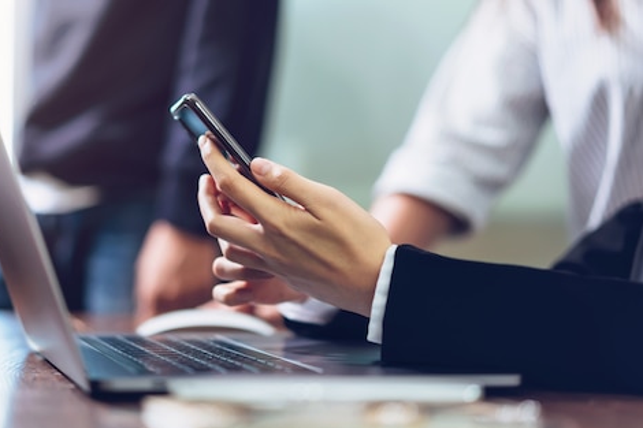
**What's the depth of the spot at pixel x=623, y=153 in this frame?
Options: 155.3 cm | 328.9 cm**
155.3 cm

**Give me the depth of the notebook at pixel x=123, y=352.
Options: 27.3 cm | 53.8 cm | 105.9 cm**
105.9 cm

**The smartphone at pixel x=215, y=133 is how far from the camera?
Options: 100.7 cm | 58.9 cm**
100.7 cm

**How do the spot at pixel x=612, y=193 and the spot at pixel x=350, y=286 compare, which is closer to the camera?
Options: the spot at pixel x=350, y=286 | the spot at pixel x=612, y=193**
the spot at pixel x=350, y=286

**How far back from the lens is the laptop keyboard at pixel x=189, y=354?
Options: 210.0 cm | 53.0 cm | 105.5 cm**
105.5 cm

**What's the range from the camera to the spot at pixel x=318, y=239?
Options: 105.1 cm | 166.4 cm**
105.1 cm

